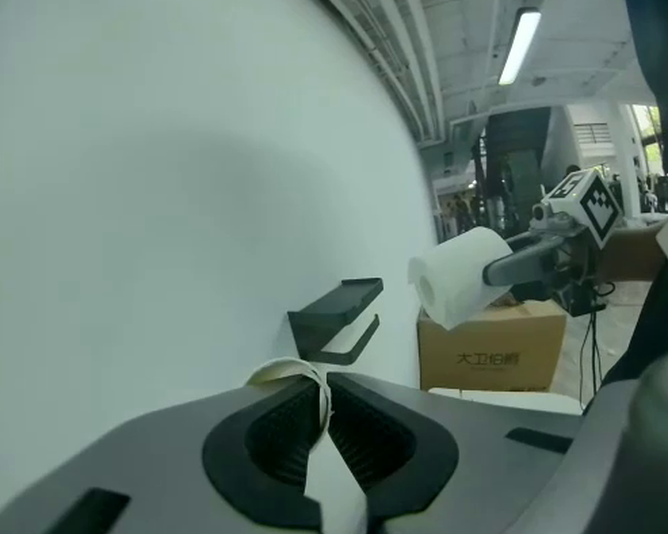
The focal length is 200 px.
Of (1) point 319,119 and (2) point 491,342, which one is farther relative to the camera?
(2) point 491,342

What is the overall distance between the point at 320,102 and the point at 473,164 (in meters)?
5.464

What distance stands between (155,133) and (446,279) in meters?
0.340

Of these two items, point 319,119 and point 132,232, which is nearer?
point 132,232

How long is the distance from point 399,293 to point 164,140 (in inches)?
32.72

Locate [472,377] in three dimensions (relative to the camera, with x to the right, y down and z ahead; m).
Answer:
(0.851, 0.653, 1.021)

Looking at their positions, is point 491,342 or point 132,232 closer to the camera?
point 132,232

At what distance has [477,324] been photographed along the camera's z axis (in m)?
0.964

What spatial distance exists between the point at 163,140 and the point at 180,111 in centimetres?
4.9

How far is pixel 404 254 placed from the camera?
98.5cm

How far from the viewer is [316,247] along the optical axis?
0.359 m

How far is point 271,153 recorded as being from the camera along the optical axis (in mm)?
289

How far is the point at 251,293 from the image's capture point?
232 mm

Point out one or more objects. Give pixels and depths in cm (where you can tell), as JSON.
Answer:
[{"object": "holder", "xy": [340, 319], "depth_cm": 25.1}, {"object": "tube", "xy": [289, 376]}]

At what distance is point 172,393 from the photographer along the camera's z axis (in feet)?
0.442

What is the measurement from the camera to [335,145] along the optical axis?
0.485 m

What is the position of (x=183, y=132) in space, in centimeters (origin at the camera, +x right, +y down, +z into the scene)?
(-16.1, -15.2, 17.0)

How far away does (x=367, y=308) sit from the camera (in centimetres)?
53.1
